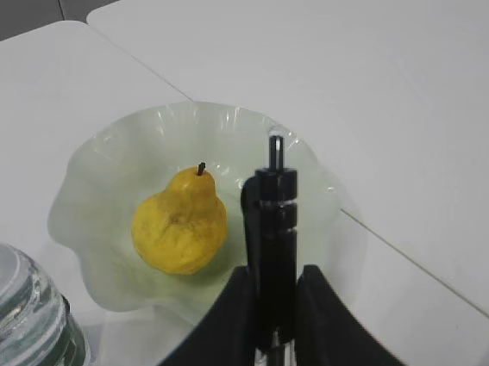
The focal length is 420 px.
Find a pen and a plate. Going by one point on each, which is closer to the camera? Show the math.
Pen: at (274, 233), depth ≈ 10.9 cm
Plate: at (104, 164), depth ≈ 36.1 cm
Compare the depths: 10.9 < 36.1
Closer: pen
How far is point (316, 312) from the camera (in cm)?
9.0
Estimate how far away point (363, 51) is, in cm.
60.8
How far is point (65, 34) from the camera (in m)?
0.538
